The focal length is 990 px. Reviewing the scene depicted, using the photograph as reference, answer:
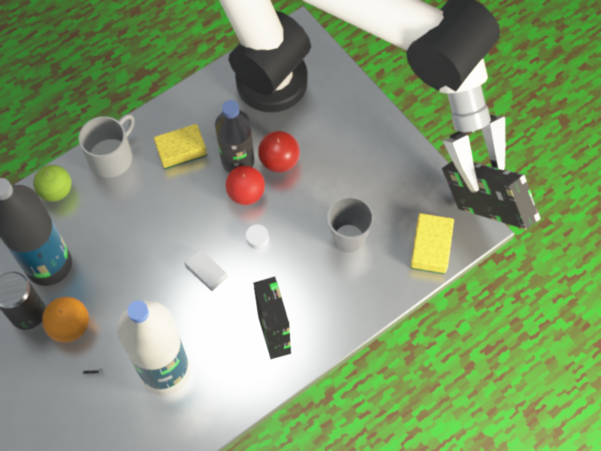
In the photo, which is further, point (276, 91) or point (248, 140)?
point (276, 91)

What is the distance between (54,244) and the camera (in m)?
1.719

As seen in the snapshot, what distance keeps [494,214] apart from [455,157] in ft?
0.435

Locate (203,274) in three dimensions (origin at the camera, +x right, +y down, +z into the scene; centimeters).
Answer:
(-17.6, 8.9, 179.7)

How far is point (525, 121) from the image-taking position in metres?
2.976

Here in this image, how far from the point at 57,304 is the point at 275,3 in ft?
5.600

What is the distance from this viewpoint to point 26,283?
1.688m

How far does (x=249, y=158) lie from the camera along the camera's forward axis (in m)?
1.878

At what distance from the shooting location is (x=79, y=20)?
3.148 m

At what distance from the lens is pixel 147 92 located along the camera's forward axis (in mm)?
3033

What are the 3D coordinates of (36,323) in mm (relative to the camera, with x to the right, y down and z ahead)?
(-470, 174, 1769)

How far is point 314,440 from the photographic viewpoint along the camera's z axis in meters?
2.579

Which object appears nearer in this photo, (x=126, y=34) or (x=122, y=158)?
(x=122, y=158)

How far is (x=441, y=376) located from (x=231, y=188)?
1.066 metres

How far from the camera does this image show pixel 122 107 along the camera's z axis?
3.011 m

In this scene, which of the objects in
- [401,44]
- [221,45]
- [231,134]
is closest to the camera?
[401,44]

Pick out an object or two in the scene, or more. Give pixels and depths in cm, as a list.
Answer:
- sponge (180,146): 189.6 cm
- bottle (32,235): 163.6 cm

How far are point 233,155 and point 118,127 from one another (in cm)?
23.1
